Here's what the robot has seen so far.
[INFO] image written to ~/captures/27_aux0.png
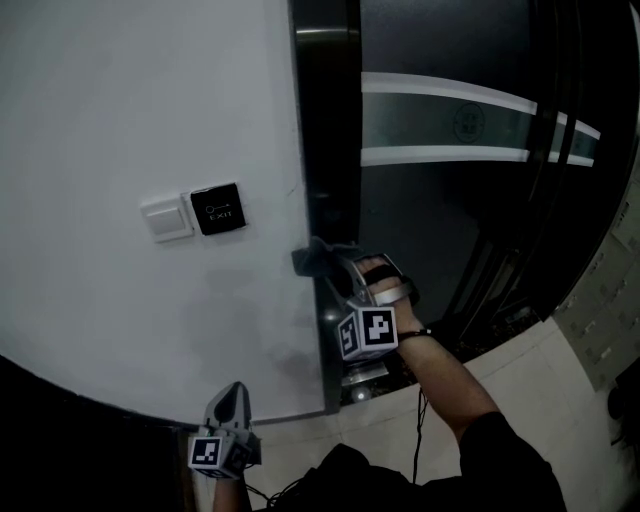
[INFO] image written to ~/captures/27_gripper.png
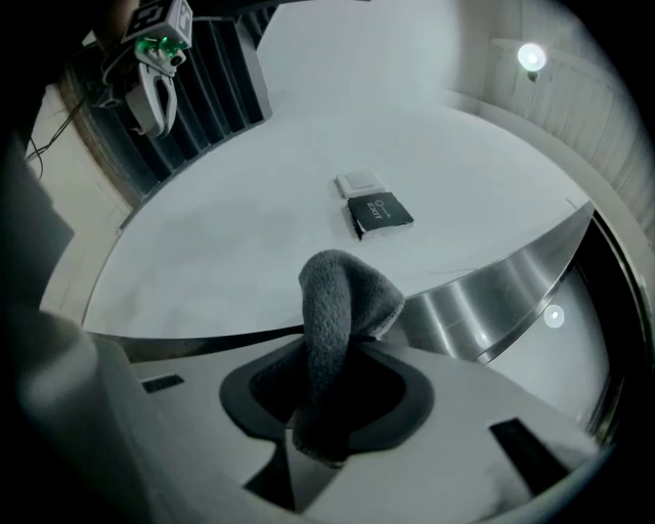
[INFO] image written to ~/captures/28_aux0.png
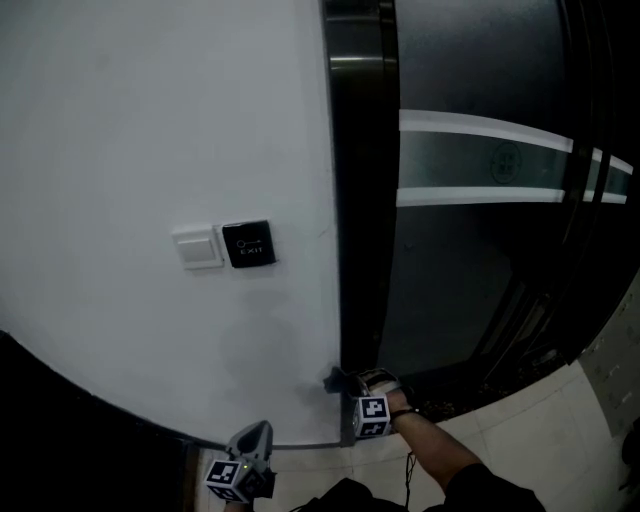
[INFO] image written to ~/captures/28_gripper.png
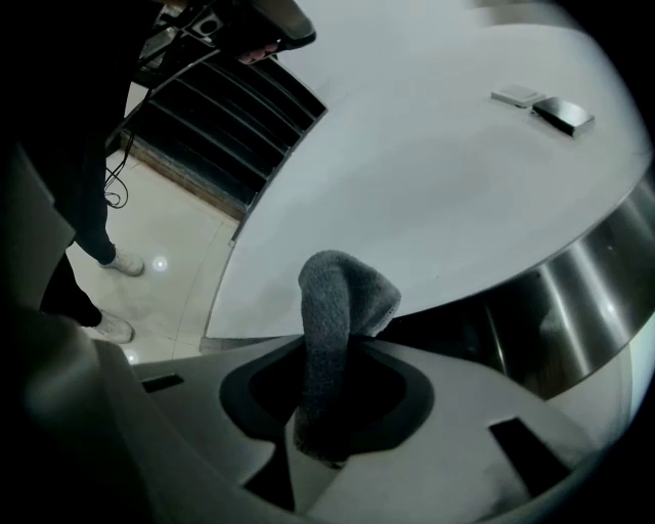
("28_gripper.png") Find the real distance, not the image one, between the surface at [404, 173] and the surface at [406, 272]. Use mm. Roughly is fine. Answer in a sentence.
My estimate is 174 millimetres.

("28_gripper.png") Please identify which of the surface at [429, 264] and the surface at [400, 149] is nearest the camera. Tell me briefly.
The surface at [429, 264].

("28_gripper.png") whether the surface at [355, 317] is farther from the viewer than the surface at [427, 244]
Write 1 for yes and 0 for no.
0

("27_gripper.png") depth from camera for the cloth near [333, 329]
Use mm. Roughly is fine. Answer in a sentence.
I'd say 86 millimetres.

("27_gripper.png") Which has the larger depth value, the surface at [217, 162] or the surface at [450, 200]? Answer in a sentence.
The surface at [217, 162] is more distant.

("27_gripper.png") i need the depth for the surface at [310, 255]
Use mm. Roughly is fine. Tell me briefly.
228 millimetres or so.

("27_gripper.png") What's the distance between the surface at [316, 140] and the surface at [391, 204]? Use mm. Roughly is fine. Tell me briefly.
Around 445 millimetres.

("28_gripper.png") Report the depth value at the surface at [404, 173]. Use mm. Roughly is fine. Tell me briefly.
228 millimetres from the camera.

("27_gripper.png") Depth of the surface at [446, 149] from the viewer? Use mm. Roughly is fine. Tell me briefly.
About 351 millimetres.

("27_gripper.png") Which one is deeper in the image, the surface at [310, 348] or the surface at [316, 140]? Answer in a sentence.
The surface at [316, 140], it's more distant.

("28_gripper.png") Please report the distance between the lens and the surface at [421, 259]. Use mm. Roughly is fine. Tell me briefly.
Maybe 165 millimetres.

